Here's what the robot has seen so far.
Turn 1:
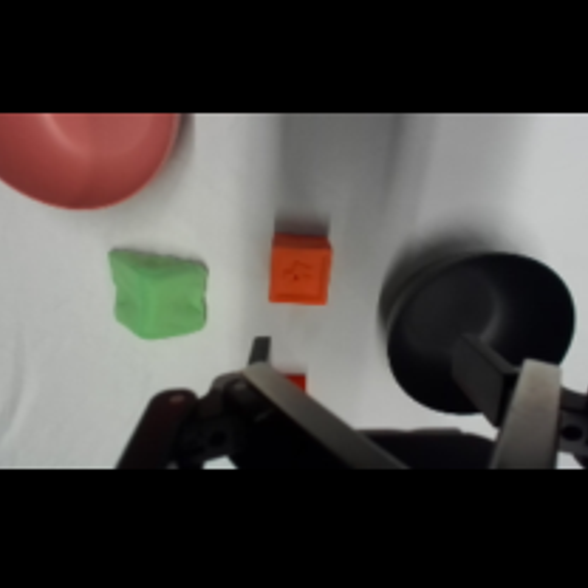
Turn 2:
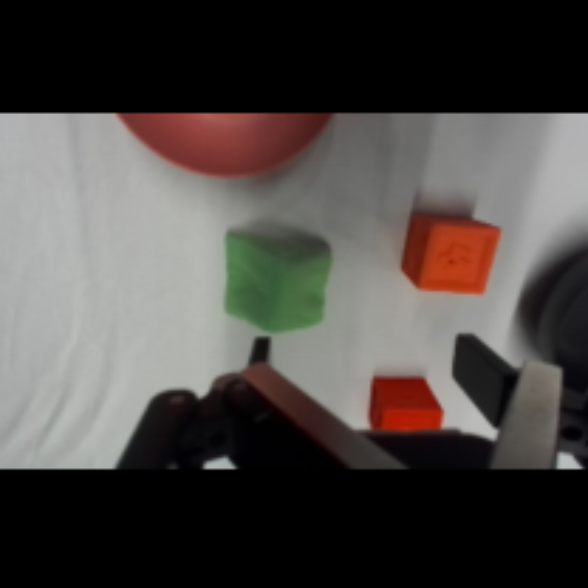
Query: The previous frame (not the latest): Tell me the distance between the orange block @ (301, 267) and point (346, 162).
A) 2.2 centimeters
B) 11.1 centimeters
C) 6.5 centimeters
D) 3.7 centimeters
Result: B
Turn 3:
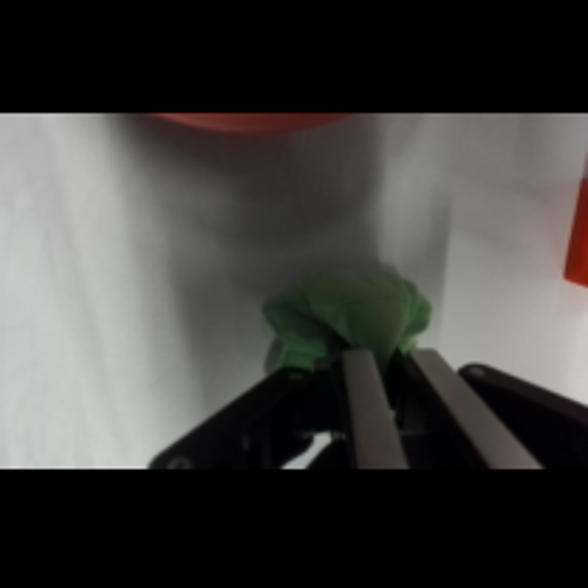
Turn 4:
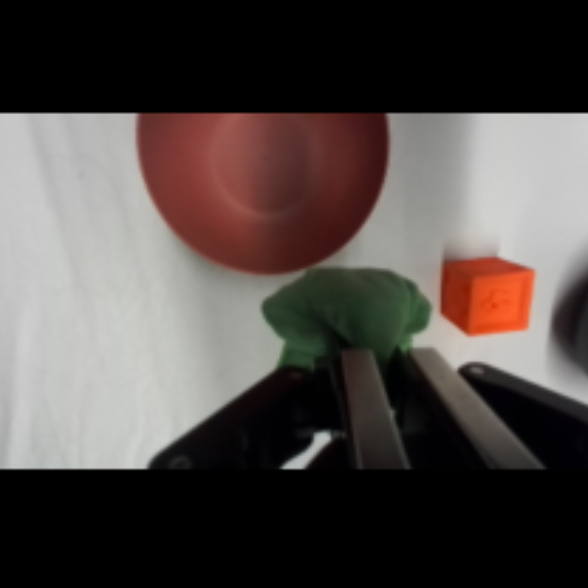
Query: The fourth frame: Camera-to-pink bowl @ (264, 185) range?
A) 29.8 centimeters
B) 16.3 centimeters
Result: A
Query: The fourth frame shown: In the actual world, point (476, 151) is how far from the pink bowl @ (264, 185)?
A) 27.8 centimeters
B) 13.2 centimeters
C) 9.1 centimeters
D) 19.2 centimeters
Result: D
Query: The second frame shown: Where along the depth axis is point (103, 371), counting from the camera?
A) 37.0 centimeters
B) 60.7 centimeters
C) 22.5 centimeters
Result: A
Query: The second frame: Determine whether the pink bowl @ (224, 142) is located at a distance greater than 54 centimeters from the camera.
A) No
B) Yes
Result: A
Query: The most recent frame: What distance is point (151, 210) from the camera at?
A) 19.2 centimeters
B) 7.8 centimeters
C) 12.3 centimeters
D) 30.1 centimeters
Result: D
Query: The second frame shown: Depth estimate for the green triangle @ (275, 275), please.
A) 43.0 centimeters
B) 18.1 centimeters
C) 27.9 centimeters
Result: C
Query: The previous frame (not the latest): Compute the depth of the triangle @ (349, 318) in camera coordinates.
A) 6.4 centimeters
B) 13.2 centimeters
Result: B
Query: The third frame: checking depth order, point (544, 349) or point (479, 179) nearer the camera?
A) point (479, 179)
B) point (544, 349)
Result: A
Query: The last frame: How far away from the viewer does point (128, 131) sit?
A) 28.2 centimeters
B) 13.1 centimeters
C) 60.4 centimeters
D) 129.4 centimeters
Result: A
